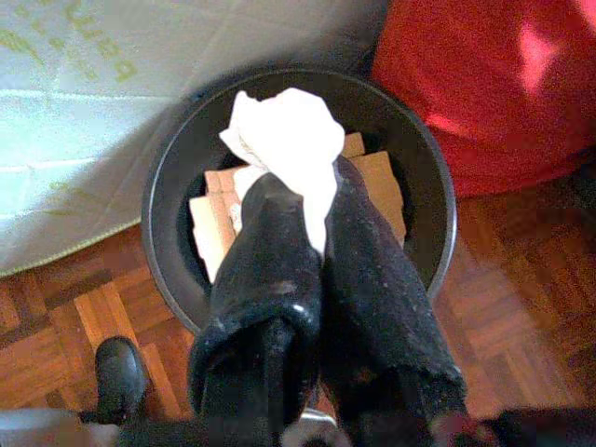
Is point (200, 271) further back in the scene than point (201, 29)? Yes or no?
Yes
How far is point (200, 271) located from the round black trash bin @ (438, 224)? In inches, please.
9.0
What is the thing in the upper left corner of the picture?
It is the side of what looks like a white quilted mattress with faint yellow-green lettering.
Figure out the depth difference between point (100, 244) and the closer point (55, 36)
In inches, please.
14.7
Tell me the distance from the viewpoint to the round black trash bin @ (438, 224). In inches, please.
13.3
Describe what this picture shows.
A black gripper holds a crumpled white tissue or paper over a round black bin with pieces of cardboard in it, on a wooden parquet floor between a white quilted surface and something red.
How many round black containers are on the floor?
There is one round black container on the floor.
